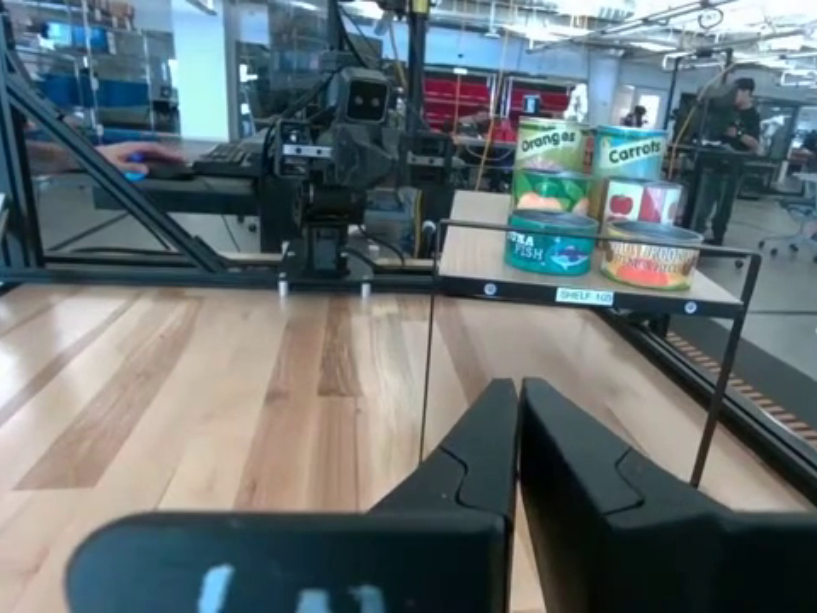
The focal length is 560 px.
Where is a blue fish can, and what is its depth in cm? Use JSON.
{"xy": [630, 147], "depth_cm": 51.1}
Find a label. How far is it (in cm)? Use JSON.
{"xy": [577, 297], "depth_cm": 35.0}
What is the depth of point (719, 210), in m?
3.681
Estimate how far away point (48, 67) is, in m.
3.406
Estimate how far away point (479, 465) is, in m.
0.068
